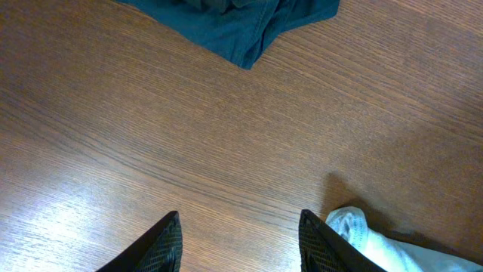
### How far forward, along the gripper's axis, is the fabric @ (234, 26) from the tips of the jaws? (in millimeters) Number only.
165

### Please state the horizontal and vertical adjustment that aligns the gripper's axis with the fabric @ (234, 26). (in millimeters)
left 7, up 64

